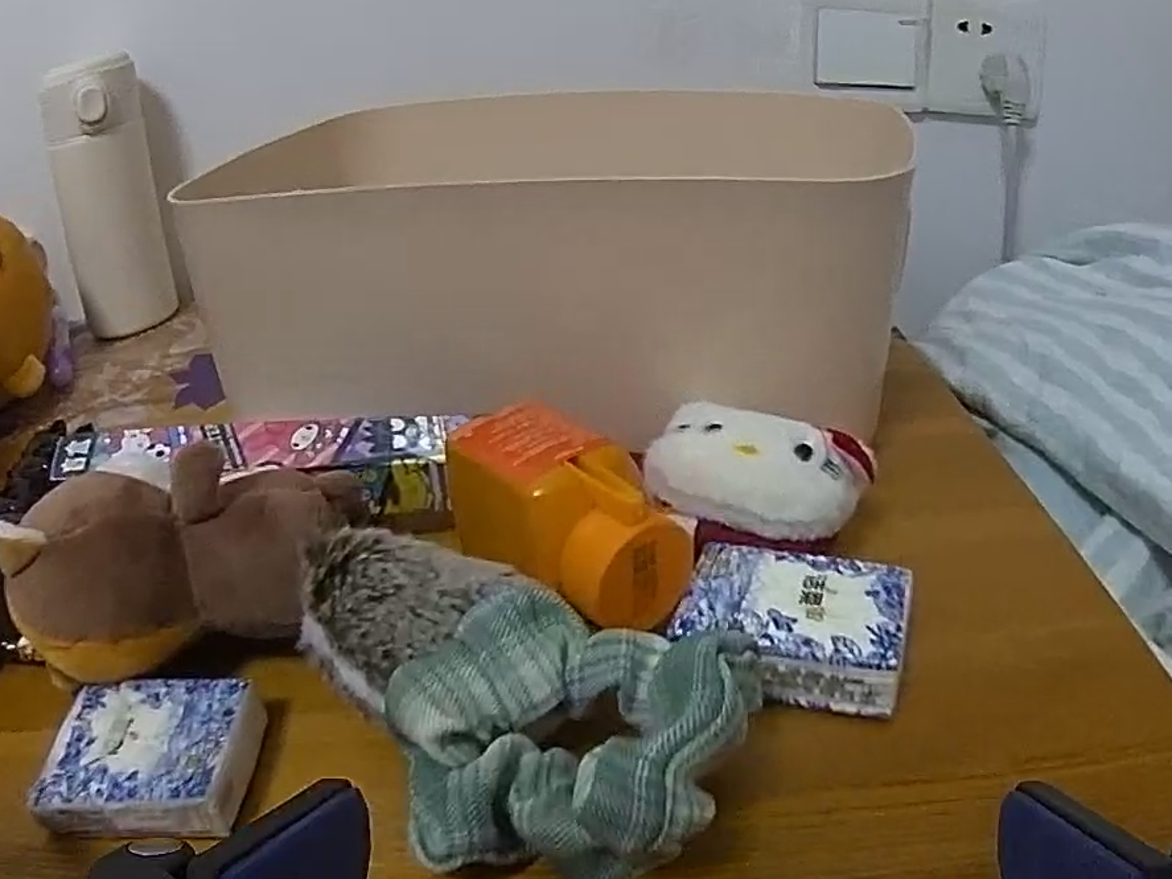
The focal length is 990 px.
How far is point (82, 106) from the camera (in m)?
0.445
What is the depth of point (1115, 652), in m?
0.287
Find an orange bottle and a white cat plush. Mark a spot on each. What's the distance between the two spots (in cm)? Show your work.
Orange bottle: pixel (559, 521), depth ≈ 27.6 cm
White cat plush: pixel (751, 481), depth ≈ 29.6 cm
Difference across the image ≈ 5.6 cm
Depth difference = 29.6 − 27.6 = 2.0 cm
Distance = √(difference across the image² + depth difference²) = √(5.6² + 2.0²) = 5.9 cm
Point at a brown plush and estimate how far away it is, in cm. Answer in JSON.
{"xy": [136, 561], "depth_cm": 24.1}
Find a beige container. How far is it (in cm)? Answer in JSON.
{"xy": [559, 296], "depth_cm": 32.1}
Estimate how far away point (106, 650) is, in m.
0.243
